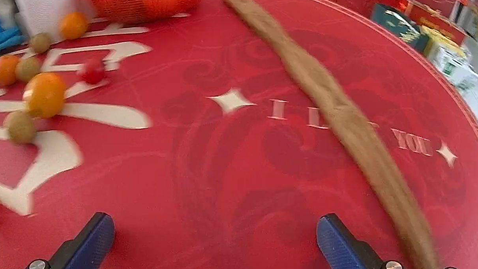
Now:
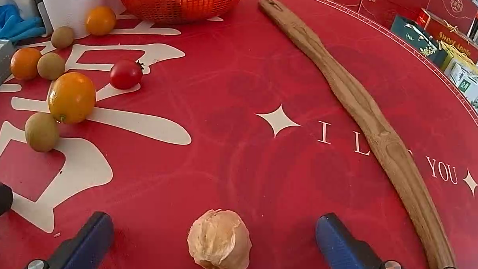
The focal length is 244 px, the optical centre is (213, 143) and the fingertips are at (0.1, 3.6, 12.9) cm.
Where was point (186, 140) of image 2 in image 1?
[143, 125]
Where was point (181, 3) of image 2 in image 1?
[146, 2]
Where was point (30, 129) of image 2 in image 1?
[9, 125]
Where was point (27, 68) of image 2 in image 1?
[7, 74]
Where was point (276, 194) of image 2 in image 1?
[224, 168]
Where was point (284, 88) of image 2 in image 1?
[239, 72]
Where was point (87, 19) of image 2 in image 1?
[61, 25]
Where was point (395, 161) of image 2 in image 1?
[353, 133]
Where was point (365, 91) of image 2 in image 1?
[322, 68]
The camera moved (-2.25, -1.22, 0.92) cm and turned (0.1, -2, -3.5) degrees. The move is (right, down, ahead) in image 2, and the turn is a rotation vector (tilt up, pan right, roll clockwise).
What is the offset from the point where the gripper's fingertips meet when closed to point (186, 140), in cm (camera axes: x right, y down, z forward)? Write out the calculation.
Match in image 1: (143, 125)
Lens distortion: small
With the camera's turn undone = (143, 125) rotated by (-0.1, 2, 3.5) degrees = (153, 122)
Parallax in x = 153 − 186 = -33 px
Pixels from centre = 153 − 213 = -60 px
Depth = (focal length × move right − pixels from centre × move ahead) / parallax = (244 × (-2.25) − (-60) × 0.92) / (-33) = (-549 − (-55.2)) / (-33) = -493.8 / (-33) = 15.0 cm
Right of the camera = (x − centre x) × depth / focal length = (186 − 213) × 15.0 / 244 = -1.7 cm
Down from the camera = (y − centre y) × depth / focal length = (140 − 143) × 15.0 / 244 = -0.2 cm
From the fingertips = (right, down, depth) − fingertips = (-1.7, -0.2, 15.0) − (0.1, 3.6, 12.9) = (-1.8, -3.8, 2.1) cm
Between the fingers? no
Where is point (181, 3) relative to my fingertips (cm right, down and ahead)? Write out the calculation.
Match in image 1: (146, 2)
Lens distortion: too large to triangulate
Depth ≈ 19.3 cm
Right of the camera ≈ -2.9 cm
Down from the camera ≈ -12.7 cm
From the fingertips = (right, down, depth) − fingertips = (-2.9, -12.7, 19.3) − (0.1, 3.6, 12.9) = (-3.0, -16.3, 6.4) cm
Between the fingers? no
